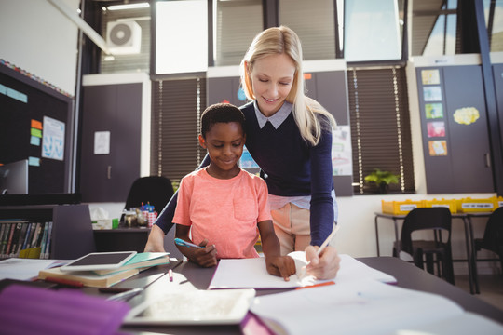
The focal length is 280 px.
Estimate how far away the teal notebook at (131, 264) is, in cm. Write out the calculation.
Endpoints: (95, 270), (169, 257)
Physical span ~ 21.1 cm
Span in pixels = sqrt((169 - 95)**2 + (270 - 257)**2) = 75 px
Distance from the camera = focal length * physical span / span in pixels = 280 * 21.1 / 75 = 78.8 cm
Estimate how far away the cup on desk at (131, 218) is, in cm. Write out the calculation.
Endpoints: (130, 210), (130, 227)
Physical span ~ 13.1 cm
Span in pixels = 227 - 210 = 17 px
Distance from the camera = focal length * physical span / span in pixels = 280 * 13.1 / 17 = 215.8 cm
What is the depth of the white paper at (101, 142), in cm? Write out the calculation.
Endpoints: (101, 131), (101, 154)
Physical span ~ 31.7 cm
Span in pixels = 154 - 131 = 23 px
Distance from the camera = focal length * physical span / span in pixels = 280 * 31.7 / 23 = 385.9 cm
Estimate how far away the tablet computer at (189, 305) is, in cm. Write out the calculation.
Endpoints: (131, 309), (249, 308)
Physical span ~ 19.6 cm
Span in pixels = sqrt((249 - 131)**2 + (309 - 308)**2) = 118 px
Distance from the camera = focal length * physical span / span in pixels = 280 * 19.6 / 118 = 46.5 cm
